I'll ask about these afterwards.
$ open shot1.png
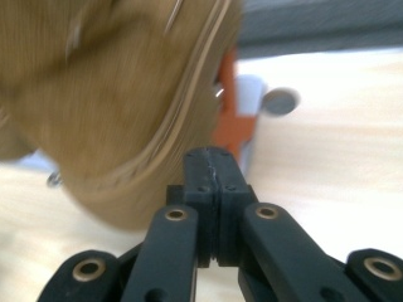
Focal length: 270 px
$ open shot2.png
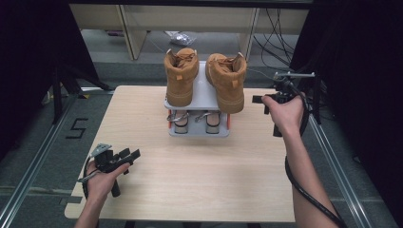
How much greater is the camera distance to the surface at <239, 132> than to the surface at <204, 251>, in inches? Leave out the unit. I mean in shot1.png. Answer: 9.0
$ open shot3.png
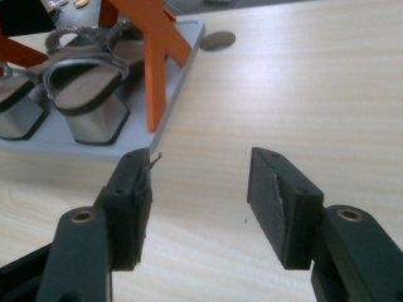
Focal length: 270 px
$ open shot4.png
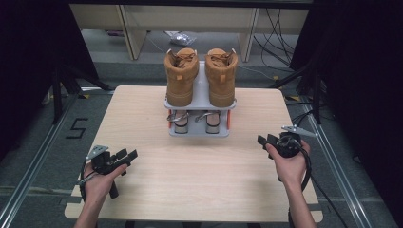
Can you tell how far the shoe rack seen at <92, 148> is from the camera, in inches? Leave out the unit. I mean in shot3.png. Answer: 10.8
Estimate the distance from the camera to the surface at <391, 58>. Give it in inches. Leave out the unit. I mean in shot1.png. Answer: 14.3
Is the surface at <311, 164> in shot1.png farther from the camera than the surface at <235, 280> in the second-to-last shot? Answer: yep
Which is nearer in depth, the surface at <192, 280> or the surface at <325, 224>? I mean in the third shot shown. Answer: surface at <325, 224>
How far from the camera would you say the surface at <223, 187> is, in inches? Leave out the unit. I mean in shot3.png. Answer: 9.1
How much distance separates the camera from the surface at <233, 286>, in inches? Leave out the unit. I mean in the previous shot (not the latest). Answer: 7.3
